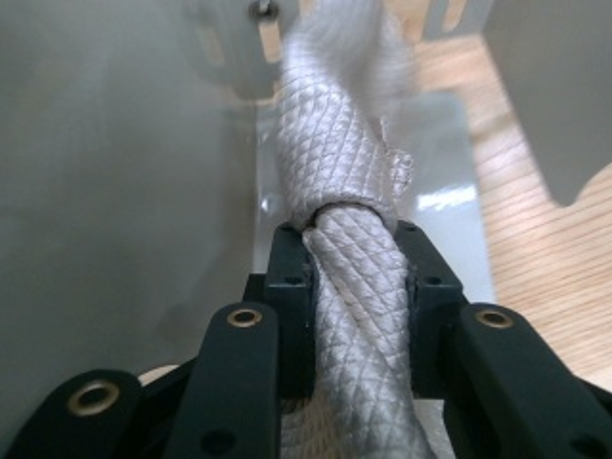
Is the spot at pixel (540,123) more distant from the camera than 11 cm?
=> Yes
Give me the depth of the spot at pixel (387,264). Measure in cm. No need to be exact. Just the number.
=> 8
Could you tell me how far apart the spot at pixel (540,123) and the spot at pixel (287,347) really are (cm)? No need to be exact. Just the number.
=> 15
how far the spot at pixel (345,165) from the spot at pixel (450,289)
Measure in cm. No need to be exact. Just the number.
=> 4
